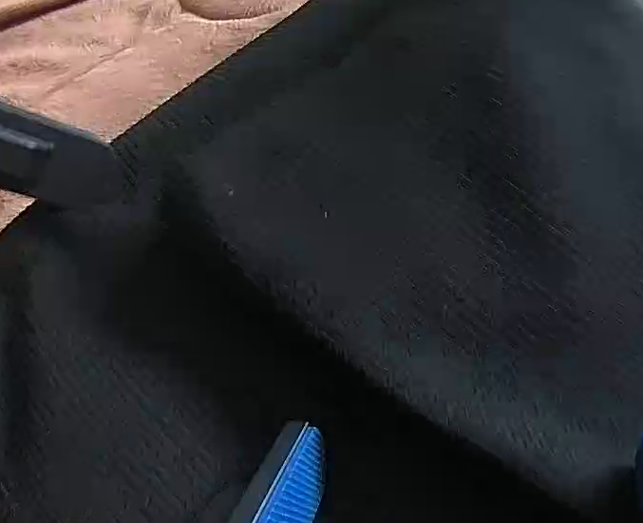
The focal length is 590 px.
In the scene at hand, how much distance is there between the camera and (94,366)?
5.83 inches

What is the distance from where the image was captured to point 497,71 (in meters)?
0.142

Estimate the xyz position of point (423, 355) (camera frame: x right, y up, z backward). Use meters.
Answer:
(0.022, -0.020, -0.125)

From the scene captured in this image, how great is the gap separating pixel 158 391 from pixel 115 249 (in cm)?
4.3

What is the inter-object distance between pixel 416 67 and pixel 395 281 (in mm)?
61

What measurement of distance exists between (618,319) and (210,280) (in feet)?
0.331

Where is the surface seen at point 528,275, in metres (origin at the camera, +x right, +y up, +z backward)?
(0.046, -0.003, -0.126)

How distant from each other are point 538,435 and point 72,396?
0.116 m

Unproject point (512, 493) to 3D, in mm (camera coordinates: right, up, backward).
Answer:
(39, -50, -115)

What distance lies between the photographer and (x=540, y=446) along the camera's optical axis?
0.372 feet

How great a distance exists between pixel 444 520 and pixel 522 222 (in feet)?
0.227

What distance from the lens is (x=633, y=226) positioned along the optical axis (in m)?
0.127

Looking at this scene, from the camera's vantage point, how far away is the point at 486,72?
143 mm

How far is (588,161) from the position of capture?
0.133 metres

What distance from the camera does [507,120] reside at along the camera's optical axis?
13.7 centimetres

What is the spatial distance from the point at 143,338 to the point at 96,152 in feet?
0.175

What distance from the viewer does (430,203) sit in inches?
5.43

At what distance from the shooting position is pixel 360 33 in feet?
0.560

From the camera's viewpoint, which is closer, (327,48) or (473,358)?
(473,358)
